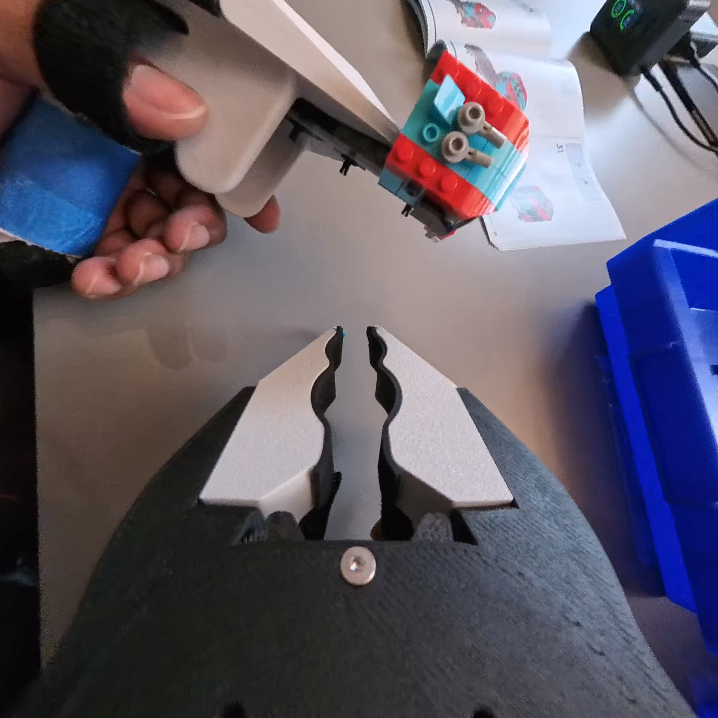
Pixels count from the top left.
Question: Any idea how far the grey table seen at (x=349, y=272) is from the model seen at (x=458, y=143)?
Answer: It's about 0.103 m.

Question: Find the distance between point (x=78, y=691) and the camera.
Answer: I'd say 0.038 m.

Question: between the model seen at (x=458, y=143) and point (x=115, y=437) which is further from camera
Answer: Point (x=115, y=437), it's more distant.

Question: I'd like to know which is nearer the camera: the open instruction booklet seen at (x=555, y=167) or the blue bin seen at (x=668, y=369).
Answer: The blue bin is in front.

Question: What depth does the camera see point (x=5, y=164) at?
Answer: Approximately 0.105 m.

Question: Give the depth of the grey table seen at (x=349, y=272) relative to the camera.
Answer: Around 0.186 m.

